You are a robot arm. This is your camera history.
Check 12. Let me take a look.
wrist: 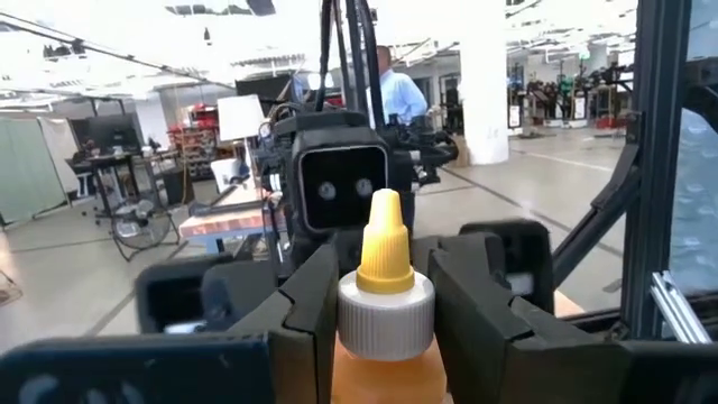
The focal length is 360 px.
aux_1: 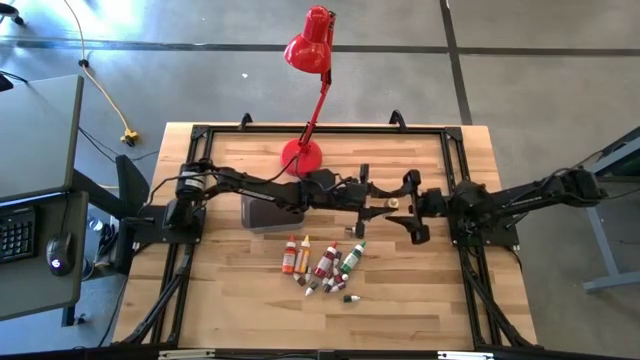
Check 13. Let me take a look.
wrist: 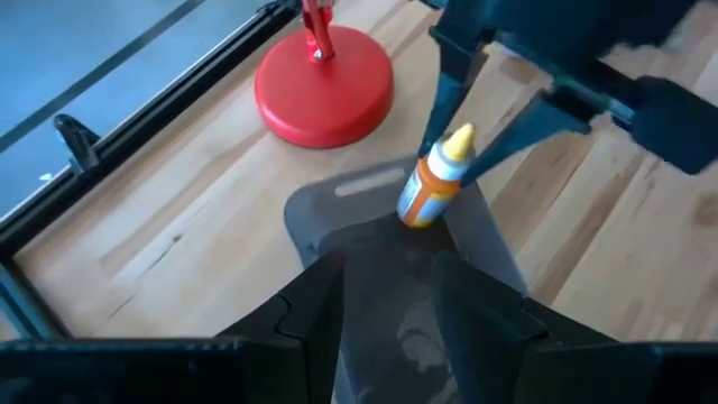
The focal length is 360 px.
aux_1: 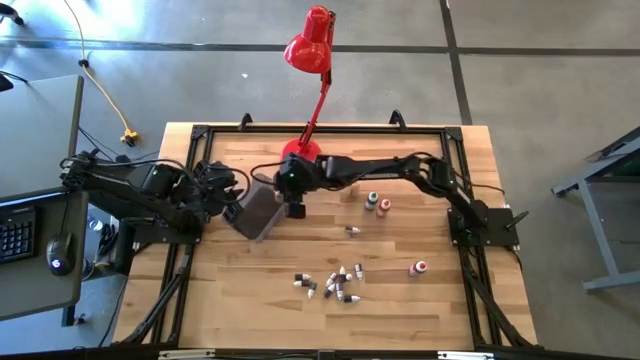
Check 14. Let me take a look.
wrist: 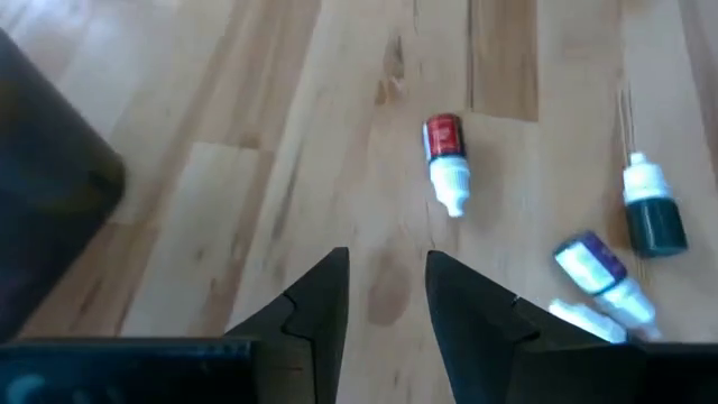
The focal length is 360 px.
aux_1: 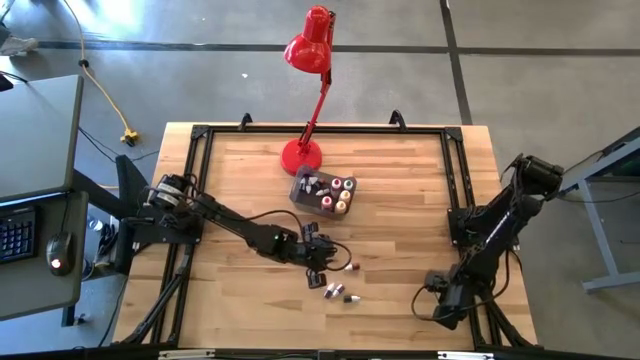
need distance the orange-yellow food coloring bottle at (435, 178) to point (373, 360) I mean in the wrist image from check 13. ~0.16 meters
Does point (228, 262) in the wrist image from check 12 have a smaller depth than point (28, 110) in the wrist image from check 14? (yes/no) no
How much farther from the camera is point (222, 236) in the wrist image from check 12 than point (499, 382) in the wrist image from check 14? 1.32 meters
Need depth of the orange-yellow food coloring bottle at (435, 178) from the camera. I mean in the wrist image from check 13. ~0.23 meters
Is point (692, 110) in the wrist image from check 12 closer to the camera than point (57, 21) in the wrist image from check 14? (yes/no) no
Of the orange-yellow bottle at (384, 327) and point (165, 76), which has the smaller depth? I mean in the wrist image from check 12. the orange-yellow bottle at (384, 327)
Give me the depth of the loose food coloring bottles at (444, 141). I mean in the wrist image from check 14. ~0.17 meters
